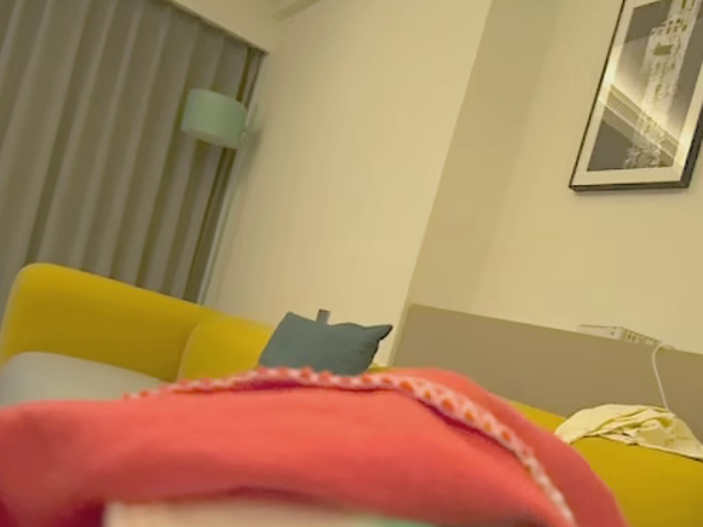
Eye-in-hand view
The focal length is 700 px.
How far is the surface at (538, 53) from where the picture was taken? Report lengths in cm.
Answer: 247.7
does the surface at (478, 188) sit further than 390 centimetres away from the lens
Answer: Nope.
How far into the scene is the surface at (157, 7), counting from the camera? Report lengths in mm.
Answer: 3739
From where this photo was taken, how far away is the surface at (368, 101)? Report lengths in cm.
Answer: 291.5
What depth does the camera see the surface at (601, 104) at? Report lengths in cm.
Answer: 217.6
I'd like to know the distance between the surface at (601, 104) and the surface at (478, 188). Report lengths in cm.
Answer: 46.9
